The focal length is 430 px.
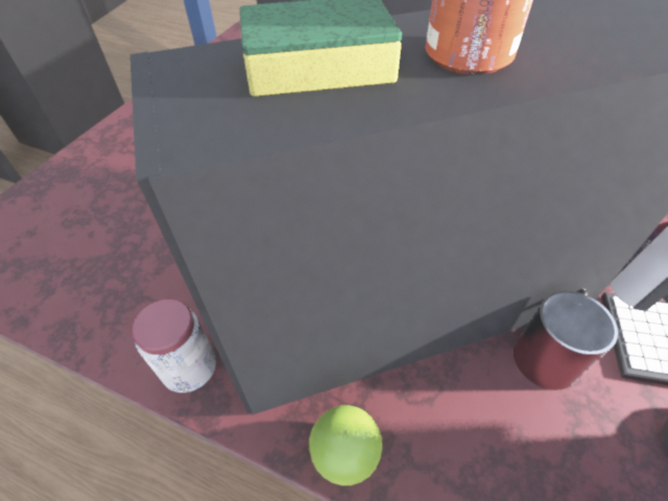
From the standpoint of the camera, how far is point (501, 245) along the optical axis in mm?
421

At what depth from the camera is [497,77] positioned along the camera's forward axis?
1.017 ft

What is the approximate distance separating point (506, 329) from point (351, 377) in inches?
9.11

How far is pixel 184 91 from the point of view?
302 mm

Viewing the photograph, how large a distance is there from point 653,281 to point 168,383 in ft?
1.669

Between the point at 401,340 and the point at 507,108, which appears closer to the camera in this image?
the point at 507,108

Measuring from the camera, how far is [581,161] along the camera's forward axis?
35.9 centimetres

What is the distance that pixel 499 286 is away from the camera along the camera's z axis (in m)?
0.487

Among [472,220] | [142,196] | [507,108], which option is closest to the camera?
[507,108]

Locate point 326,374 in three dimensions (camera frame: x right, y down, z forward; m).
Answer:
(-0.009, 0.149, 0.512)

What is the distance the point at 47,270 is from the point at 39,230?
0.104m

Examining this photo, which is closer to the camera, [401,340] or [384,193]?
[384,193]

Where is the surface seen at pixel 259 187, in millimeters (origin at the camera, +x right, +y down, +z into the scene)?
(-47, -40, 269)

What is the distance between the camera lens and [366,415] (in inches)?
18.59

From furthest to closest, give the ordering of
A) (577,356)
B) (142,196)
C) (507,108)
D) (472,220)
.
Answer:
(142,196) → (577,356) → (472,220) → (507,108)

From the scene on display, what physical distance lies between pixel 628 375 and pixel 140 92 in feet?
2.081

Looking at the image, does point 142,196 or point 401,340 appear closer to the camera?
point 401,340

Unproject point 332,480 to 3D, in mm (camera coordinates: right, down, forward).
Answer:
(-2, 241, 447)

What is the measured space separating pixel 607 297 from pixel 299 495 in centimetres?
96.4

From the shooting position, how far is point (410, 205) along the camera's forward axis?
12.99 inches

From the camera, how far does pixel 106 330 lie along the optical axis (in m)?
0.612

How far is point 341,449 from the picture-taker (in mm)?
438

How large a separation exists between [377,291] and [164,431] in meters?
1.162
